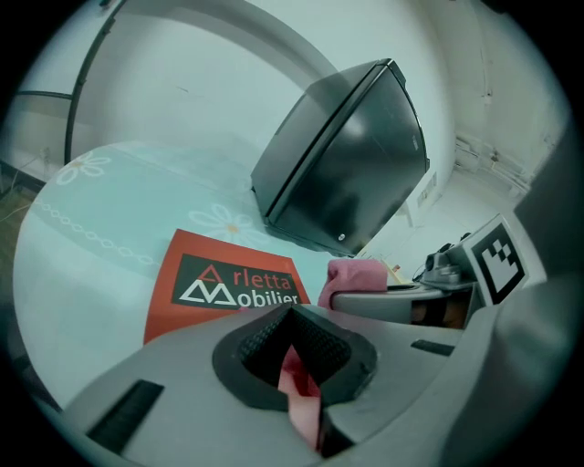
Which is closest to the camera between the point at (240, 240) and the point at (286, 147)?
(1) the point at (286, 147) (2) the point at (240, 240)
(2) the point at (240, 240)

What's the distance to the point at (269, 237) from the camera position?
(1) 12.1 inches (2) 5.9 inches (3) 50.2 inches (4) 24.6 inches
(1) 12.1 inches

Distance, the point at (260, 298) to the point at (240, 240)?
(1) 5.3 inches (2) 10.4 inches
(1) 5.3 inches

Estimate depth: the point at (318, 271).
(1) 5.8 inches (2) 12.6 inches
(2) 12.6 inches

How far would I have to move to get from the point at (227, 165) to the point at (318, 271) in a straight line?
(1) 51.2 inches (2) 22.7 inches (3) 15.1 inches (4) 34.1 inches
(2) 22.7 inches

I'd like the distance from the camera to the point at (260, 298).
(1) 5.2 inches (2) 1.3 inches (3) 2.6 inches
(1) 5.2 inches

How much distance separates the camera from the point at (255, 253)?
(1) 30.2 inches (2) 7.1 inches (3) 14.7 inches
(2) 7.1 inches

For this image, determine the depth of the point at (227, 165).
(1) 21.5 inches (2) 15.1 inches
(1) 21.5 inches

